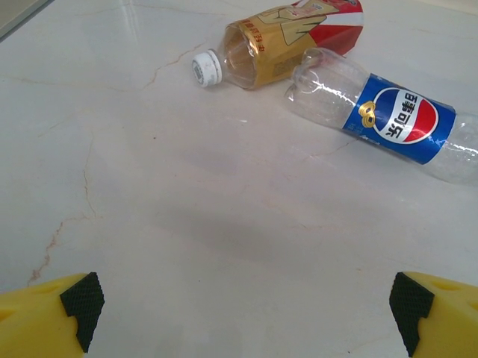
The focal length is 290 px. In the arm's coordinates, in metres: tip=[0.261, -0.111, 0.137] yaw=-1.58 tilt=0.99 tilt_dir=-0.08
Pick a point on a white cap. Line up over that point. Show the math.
White cap: at (206, 65)
Spot straight below the gripper: (225, 323)
Gap right in the picture: about -0.024 m
Gap up in the picture: about 0.205 m
Picture right, in the arm's axes = (cos(yaw), sin(yaw)) = (cos(-1.58), sin(-1.58)) = (-0.009, -1.000)
Picture up, in the arm's axes = (-sin(yaw), cos(yaw)) = (1.000, -0.009)
Move = gap right * picture right + gap up * picture up = -0.024 * (-0.009, -1.000) + 0.205 * (1.000, -0.009) = (0.205, 0.022) m
New position = tip + move = (0.261, -0.111) + (0.205, 0.022) = (0.466, -0.089) m
Length of the move = sqrt(0.205^2 + 0.022^2) = 0.206 m
Lined up before the move (within 0.02 m)? 0.206 >= 0.02, so no
